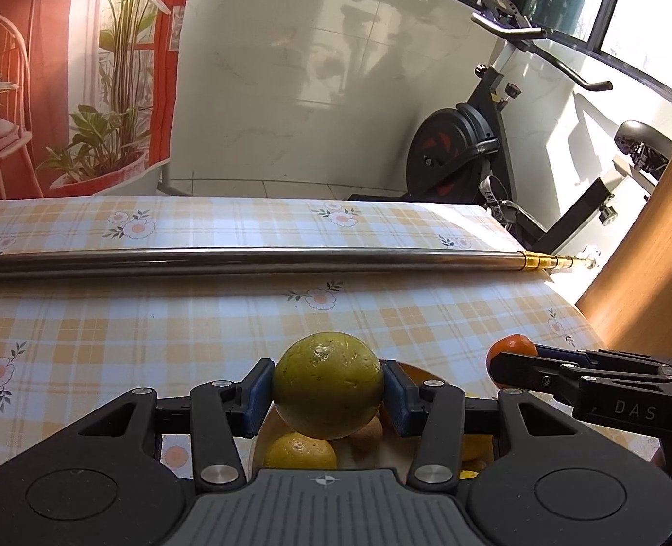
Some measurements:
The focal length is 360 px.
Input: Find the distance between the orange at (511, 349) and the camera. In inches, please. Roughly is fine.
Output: Approximately 8 in.
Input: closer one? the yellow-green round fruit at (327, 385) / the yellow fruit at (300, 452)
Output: The yellow-green round fruit.
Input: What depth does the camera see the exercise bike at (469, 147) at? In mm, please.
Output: Approximately 1097 mm.
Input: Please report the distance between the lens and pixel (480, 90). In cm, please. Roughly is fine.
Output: Approximately 107 cm.
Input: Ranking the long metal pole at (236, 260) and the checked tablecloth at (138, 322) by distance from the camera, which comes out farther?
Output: The long metal pole.
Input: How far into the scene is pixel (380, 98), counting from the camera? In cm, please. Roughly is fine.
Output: Approximately 137 cm.
